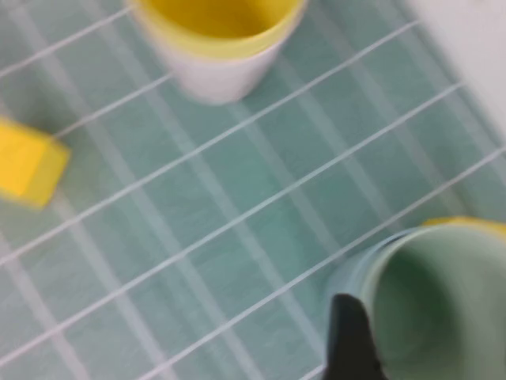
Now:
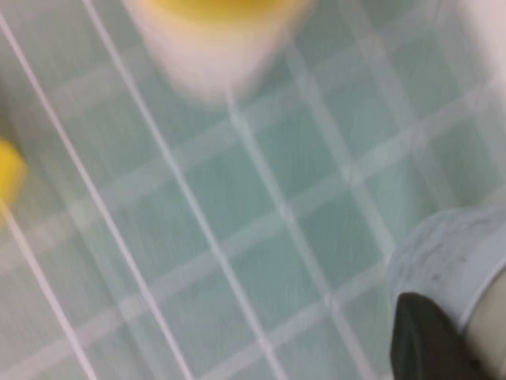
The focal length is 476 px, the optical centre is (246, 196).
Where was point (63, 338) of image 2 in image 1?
[103, 290]
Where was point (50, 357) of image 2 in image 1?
[92, 307]
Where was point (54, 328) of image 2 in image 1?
[95, 281]
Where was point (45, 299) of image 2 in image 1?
[85, 257]
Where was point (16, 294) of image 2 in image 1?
[60, 254]
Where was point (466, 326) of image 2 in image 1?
on the gripper
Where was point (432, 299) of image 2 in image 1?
on the gripper
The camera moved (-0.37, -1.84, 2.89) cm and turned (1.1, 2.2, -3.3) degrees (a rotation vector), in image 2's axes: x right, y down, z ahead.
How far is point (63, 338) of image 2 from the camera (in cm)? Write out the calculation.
Same point in image 1: (103, 290)
Lens distortion: small
Without the rotation = (103, 290) rotated by (-1.1, -2.2, 3.3) degrees = (77, 292)
Parallax in y = 292 - 338 = -46 px
Pixels from centre = 292 - 196 = 96 px
Depth = (focal length * move down - pixels from centre * move ahead) / parallax = (476 * (-1.84) - 96 * 2.89) / (-46) = (-875.84 - 277.44) / (-46) = -1153.28 / (-46) = 25.1 cm
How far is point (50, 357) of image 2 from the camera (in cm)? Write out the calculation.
Same point in image 1: (92, 307)
Lens distortion: small
Without the rotation = (92, 307) rotated by (-1.1, -2.2, 3.3) degrees = (64, 308)
Parallax in y = 308 - 357 = -49 px
Pixels from centre = 308 - 196 = 112 px
Depth = (focal length * move down - pixels from centre * move ahead) / parallax = (476 * (-1.84) - 112 * 2.89) / (-49) = (-875.84 - 323.68) / (-49) = -1199.52 / (-49) = 24.5 cm
